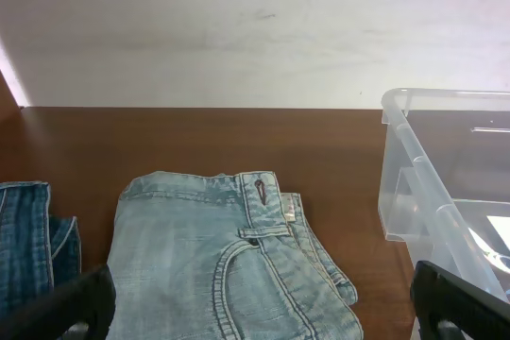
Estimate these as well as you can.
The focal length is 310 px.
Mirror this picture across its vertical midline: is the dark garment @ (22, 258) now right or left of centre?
Right.
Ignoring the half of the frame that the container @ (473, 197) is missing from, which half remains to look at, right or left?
Right.
